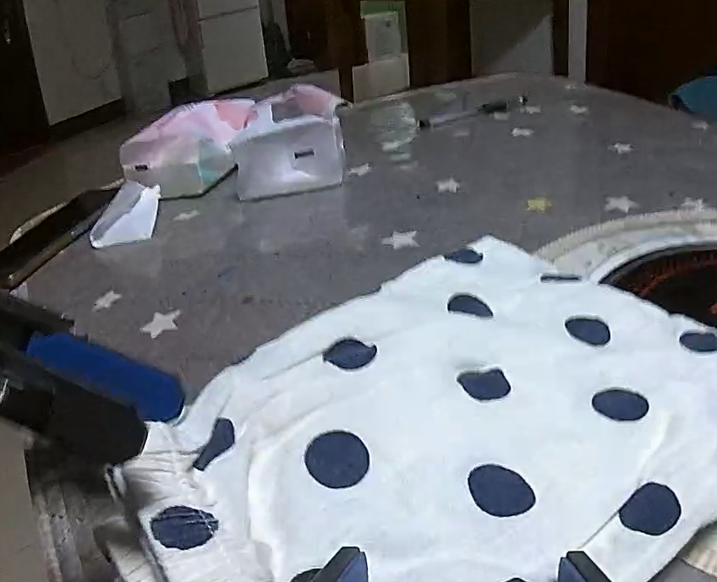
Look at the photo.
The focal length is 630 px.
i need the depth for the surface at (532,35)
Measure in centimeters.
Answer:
285.7 cm.
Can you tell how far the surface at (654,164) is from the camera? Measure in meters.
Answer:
0.496 m.
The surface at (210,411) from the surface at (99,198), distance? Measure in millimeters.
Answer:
432 mm.
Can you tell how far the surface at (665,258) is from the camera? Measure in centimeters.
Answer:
35.9 cm.
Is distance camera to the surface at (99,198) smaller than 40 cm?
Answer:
No.
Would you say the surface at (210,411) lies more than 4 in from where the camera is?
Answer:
Yes.
